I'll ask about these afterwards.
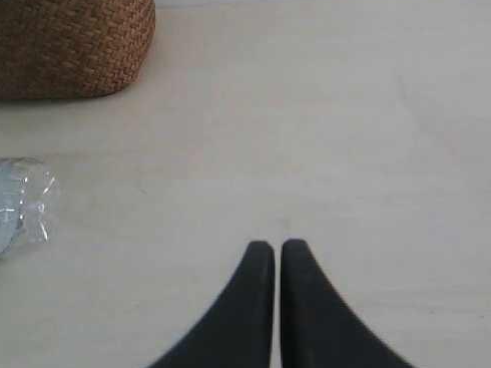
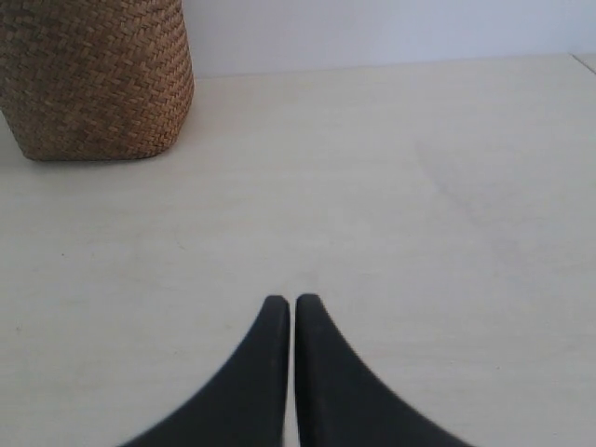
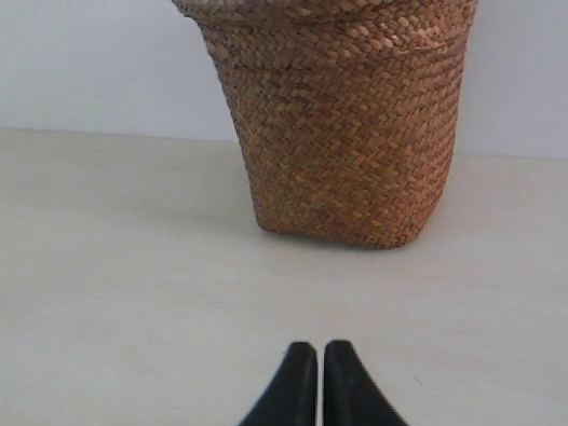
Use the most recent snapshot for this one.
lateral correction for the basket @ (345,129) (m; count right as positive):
0.019
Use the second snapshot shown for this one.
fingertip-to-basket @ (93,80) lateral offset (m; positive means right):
-0.178
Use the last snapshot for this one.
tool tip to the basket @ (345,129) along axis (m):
0.307
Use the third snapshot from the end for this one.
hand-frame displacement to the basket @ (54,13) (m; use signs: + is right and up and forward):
[-0.186, 0.028, 0.328]
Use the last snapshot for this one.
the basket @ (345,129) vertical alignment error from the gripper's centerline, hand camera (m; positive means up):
0.007
